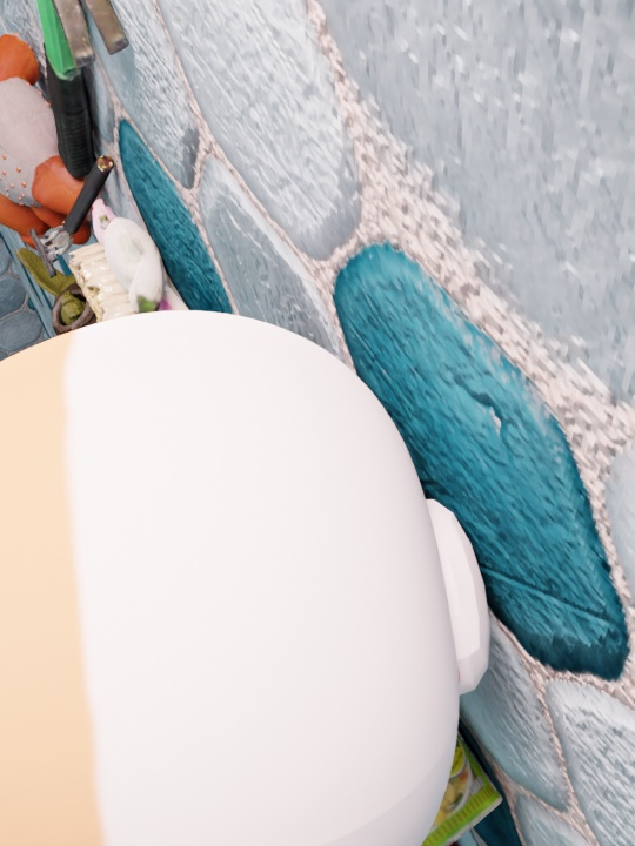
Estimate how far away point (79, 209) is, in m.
0.804
